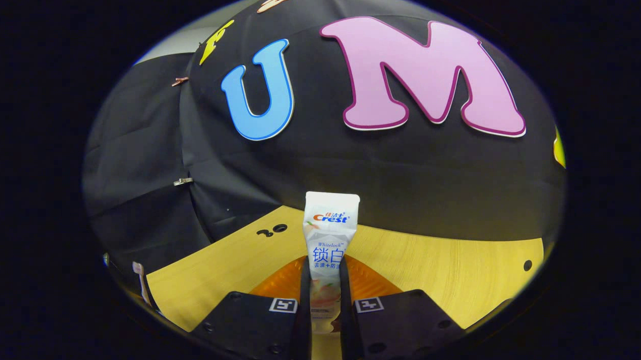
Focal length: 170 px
- Depth estimate for the surface at (302, 141), please. Use a full sentence.
- The picture puts the surface at (302, 141) at a depth of 39.9 cm.
- Estimate, in the real 3D scene, the distance from the surface at (368, 89) to the surface at (302, 141). Use a full sentence.
- The distance separating the surface at (368, 89) and the surface at (302, 141) is roughly 21.9 cm.
- Okay, the surface at (324, 94) versus the surface at (368, 89): which one's closer to the camera? Use a full sentence.
- In this photo, of the surface at (324, 94) and the surface at (368, 89), the one closer to the camera is the surface at (368, 89).
- Measure the surface at (357, 89) to the surface at (426, 172), straight line. Use a full sentence.
- A straight line from the surface at (357, 89) to the surface at (426, 172) would be 22.3 cm long.
- camera to the surface at (426, 172) distance pls
Use a full sentence.
- The surface at (426, 172) is at a depth of 27.3 cm.
- What's the range from the camera to the surface at (357, 89)? Use a full sentence.
- Looking through the camera, the surface at (357, 89) is about 25.1 cm away.
